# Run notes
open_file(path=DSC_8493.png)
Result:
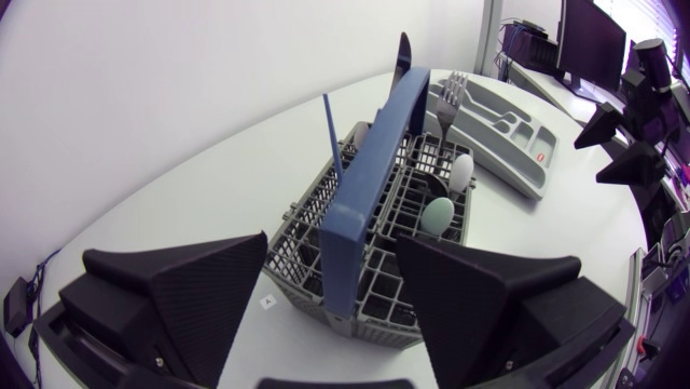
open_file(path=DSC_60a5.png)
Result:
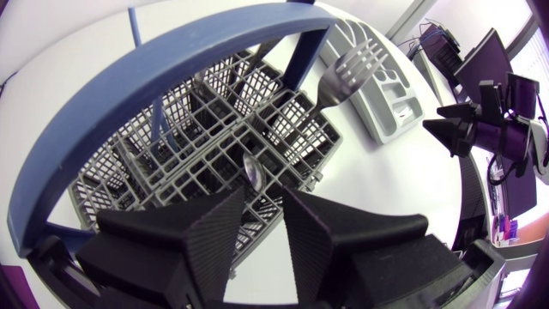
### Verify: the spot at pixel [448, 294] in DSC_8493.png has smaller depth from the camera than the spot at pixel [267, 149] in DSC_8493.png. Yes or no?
Yes.

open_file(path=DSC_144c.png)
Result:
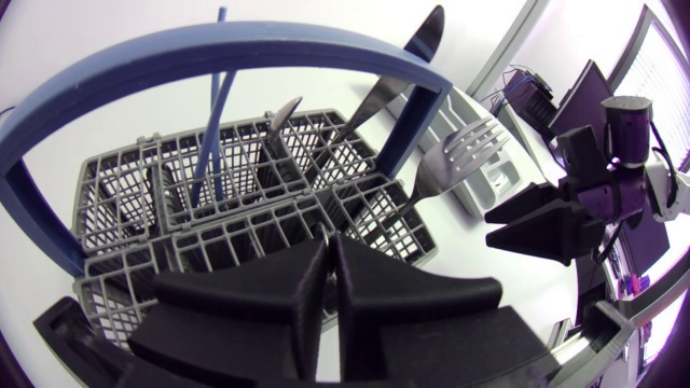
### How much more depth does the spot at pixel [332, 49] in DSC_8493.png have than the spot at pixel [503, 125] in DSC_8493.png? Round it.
15 cm.

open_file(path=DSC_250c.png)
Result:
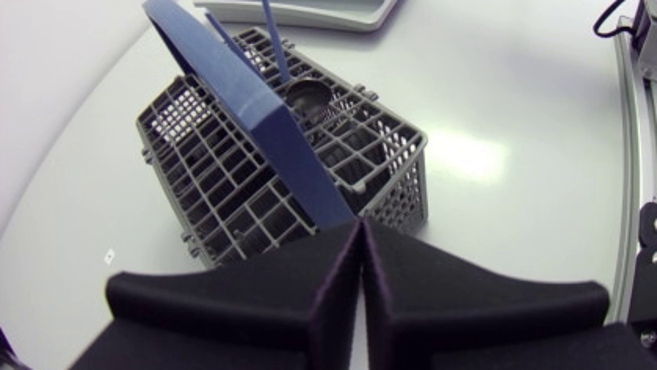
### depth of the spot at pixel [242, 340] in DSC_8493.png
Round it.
22 cm.

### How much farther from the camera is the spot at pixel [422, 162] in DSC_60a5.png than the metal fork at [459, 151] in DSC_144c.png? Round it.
26 cm.

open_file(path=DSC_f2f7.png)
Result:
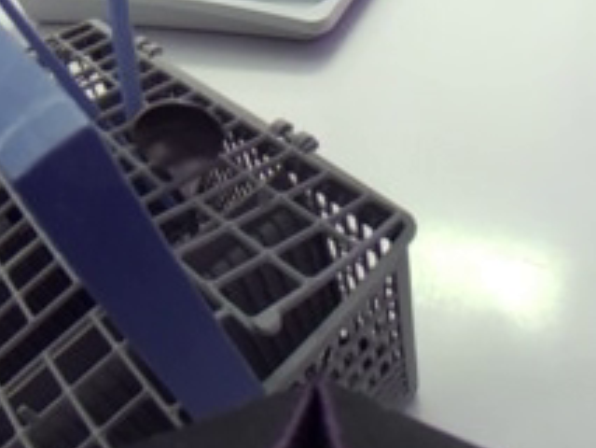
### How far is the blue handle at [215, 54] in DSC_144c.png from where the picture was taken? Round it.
5 cm.

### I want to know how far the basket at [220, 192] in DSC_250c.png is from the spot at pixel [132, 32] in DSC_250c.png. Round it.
67 cm.

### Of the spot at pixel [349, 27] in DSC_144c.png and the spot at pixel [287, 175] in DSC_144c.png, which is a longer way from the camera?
The spot at pixel [349, 27] in DSC_144c.png.

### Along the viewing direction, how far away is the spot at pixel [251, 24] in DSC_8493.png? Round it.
42 cm.

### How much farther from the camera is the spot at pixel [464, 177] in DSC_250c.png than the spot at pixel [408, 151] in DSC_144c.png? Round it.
15 cm.

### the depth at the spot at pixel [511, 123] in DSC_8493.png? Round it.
43 cm.

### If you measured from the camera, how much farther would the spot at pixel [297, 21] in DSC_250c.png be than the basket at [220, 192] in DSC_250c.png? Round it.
26 cm.

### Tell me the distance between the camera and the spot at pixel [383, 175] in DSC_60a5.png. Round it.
32 cm.

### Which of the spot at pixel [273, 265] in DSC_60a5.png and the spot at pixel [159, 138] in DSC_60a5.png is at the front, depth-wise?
The spot at pixel [159, 138] in DSC_60a5.png.

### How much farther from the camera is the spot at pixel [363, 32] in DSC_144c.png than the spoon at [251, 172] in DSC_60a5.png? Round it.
50 cm.

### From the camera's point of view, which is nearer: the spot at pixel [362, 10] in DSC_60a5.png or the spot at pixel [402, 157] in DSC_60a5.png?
The spot at pixel [402, 157] in DSC_60a5.png.

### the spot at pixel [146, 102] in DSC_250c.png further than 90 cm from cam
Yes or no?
No.

